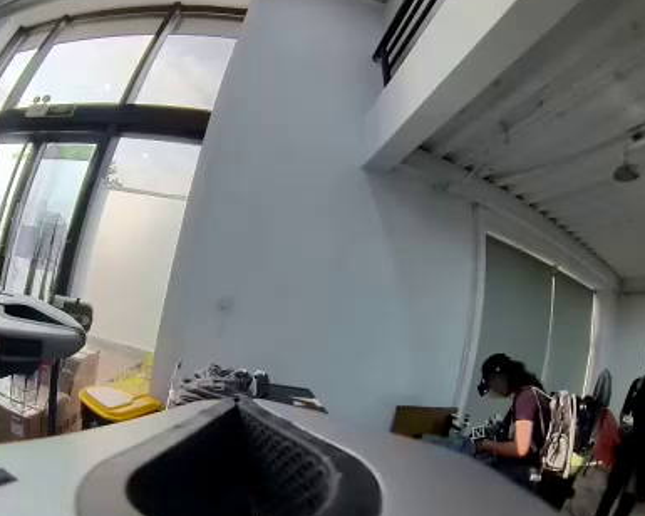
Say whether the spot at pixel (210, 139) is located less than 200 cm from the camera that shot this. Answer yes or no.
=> yes
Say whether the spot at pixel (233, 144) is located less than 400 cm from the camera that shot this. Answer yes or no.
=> yes
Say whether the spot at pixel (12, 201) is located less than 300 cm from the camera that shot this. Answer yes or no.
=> yes
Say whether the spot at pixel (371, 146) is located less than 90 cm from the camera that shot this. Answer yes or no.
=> no
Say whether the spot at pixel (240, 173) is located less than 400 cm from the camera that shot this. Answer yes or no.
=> yes
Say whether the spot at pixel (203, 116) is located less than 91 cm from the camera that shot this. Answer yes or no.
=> no
